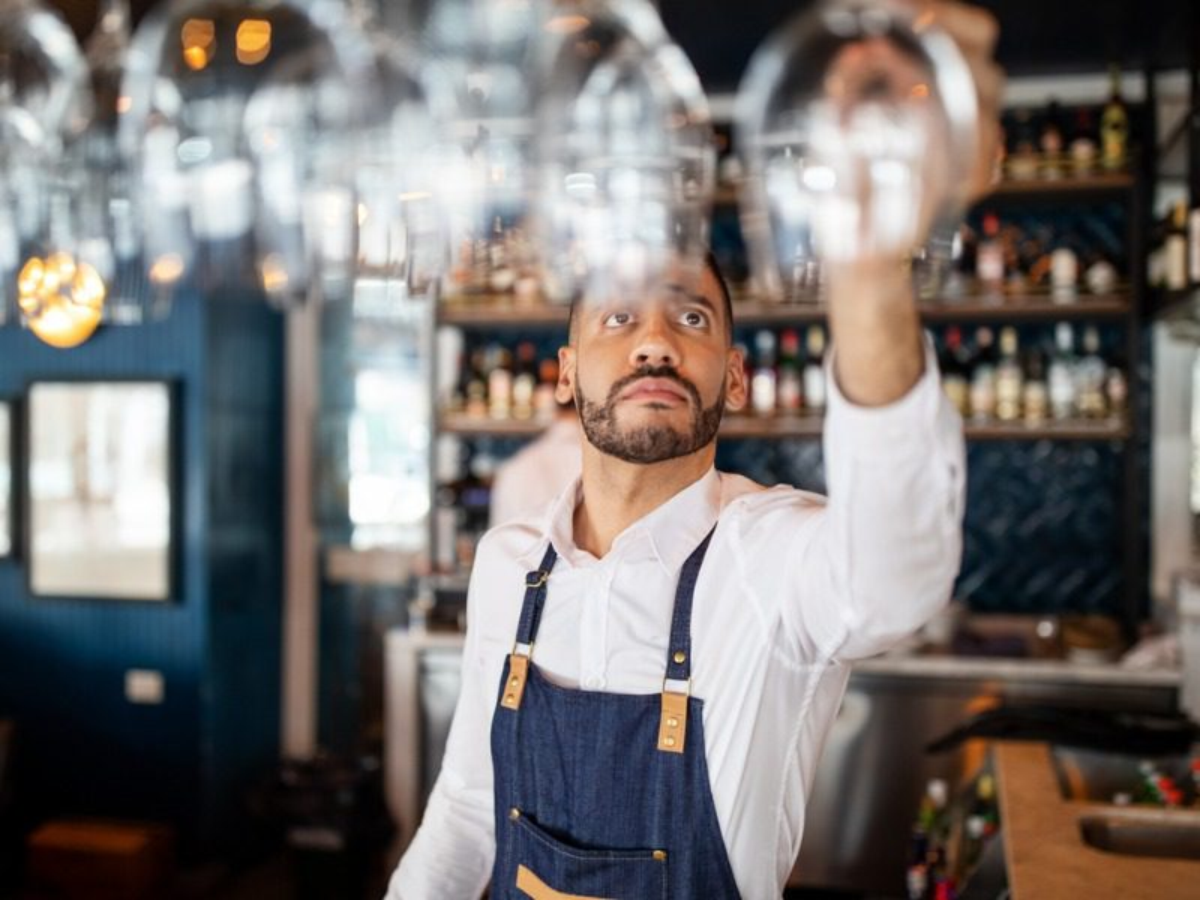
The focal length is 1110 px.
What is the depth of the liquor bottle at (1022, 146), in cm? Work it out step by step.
Edge pixels: (1023, 110), (1023, 181)
Physical size: about 27.8 cm
Size in pixels = 181 - 110 = 71 px
Depth = focal length * physical size / size in pixels = 1110 * 27.8 / 71 = 434.6 cm
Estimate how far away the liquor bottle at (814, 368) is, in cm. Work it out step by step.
Edge pixels: (815, 324), (813, 412)
Physical size: about 36.3 cm
Size in pixels = sqrt((815 - 813)^2 + (412 - 324)^2) = 88 px
Depth = focal length * physical size / size in pixels = 1110 * 36.3 / 88 = 457.9 cm
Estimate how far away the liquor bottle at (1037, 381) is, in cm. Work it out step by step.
Edge pixels: (1036, 347), (1035, 423)
Physical size: about 29.4 cm
Size in pixels = sqrt((1036 - 1035)^2 + (423 - 347)^2) = 76 px
Depth = focal length * physical size / size in pixels = 1110 * 29.4 / 76 = 429.4 cm
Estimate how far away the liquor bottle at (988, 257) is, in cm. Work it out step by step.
Edge pixels: (991, 212), (991, 292)
Physical size: about 31.8 cm
Size in pixels = 292 - 212 = 80 px
Depth = focal length * physical size / size in pixels = 1110 * 31.8 / 80 = 441.2 cm
